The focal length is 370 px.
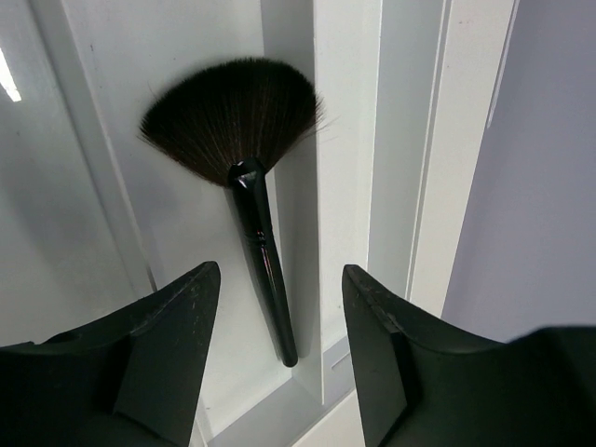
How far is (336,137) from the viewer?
203mm

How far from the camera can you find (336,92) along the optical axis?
0.191 m

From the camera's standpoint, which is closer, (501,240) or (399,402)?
(399,402)

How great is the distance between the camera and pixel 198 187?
0.155 meters

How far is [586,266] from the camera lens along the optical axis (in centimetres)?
35.3

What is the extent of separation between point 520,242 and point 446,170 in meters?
0.148

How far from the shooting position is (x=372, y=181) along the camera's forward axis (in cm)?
24.0

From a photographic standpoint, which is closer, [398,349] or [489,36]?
[398,349]

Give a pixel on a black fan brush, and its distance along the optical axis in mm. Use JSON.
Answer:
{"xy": [233, 122], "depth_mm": 141}

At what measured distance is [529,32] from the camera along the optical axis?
32.7 centimetres

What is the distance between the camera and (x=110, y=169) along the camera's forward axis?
0.120m

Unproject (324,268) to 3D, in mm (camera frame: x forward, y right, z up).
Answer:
(240, 20, -26)

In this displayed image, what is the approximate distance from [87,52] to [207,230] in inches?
3.21

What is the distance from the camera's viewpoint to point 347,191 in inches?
8.96

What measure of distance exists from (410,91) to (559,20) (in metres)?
0.224

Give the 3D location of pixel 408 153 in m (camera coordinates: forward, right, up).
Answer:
(0.214, 0.067, 0.045)

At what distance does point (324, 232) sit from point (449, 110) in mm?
156

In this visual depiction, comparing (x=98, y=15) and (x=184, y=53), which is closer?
(x=98, y=15)
